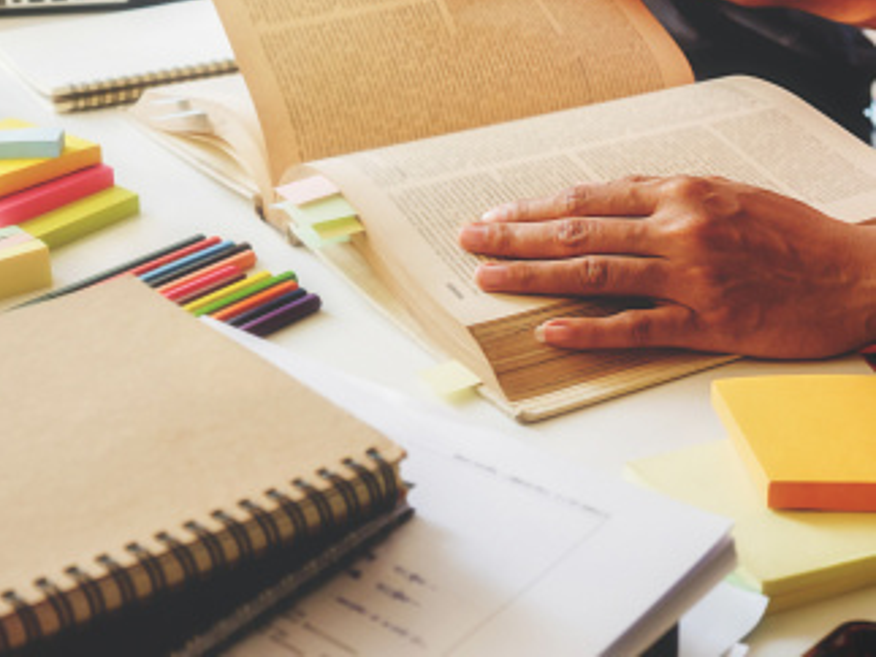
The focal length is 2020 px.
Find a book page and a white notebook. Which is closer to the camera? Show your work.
Book page: pixel (416, 17), depth ≈ 96.7 cm
White notebook: pixel (115, 52), depth ≈ 111.5 cm
Compare the depths: 96.7 < 111.5
Closer to the camera: book page
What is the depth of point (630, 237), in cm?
82.4
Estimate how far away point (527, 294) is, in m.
0.824
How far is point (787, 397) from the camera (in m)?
0.763
